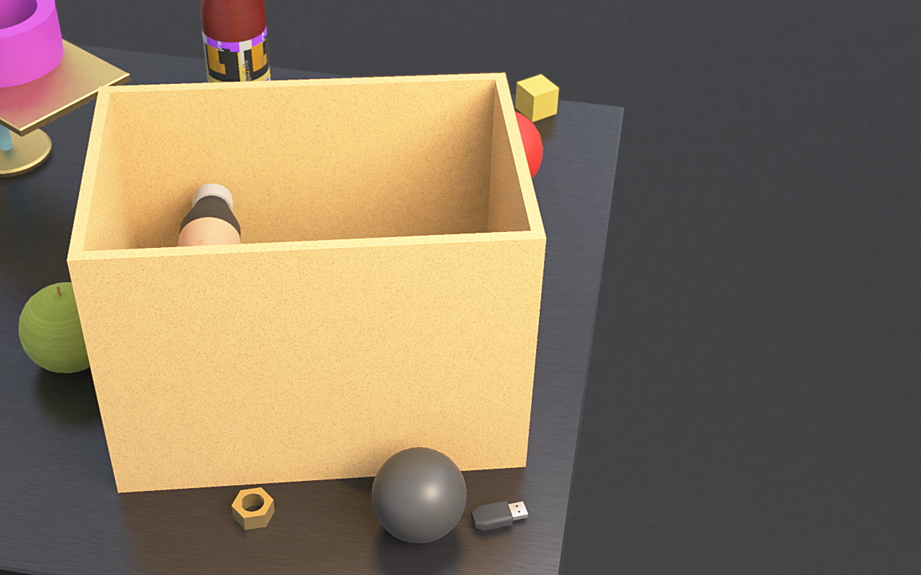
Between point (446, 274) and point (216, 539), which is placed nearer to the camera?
point (446, 274)

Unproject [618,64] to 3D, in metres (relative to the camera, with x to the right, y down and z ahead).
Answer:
(0.360, -0.509, 2.984)

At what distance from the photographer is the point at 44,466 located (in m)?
0.972

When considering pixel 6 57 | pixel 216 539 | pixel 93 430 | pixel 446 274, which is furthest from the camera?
pixel 6 57

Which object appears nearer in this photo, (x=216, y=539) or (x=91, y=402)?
(x=216, y=539)

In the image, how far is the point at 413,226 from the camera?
106.6 centimetres

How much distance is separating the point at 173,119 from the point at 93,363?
0.208 meters

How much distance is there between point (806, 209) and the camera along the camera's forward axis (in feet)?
8.492

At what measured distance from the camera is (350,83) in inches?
38.32

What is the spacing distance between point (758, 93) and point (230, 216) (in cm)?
214.5

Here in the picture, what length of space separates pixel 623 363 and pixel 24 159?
1239mm

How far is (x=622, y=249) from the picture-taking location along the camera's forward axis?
8.132 ft

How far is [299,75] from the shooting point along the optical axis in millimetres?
1390

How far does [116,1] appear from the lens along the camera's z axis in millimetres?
3140

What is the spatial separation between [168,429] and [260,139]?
0.760 ft

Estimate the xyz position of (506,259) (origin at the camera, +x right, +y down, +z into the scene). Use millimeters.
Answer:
(30, -18, 848)

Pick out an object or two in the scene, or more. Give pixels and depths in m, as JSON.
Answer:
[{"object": "nut", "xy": [252, 500], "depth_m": 0.945}, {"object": "plug", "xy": [498, 514], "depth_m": 0.936}]

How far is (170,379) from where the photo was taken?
88.6 cm
